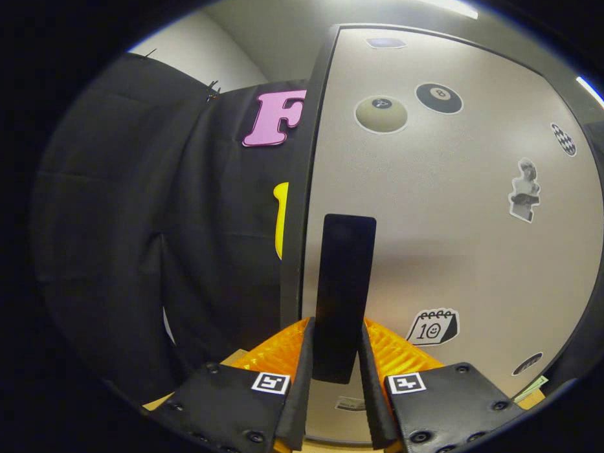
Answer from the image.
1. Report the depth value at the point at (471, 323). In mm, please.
105
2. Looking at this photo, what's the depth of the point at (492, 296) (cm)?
10.0
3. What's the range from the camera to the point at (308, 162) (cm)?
15.6
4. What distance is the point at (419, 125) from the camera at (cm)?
12.8
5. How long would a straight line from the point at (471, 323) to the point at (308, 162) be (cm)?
20.2
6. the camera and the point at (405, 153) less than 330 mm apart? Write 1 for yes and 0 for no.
1
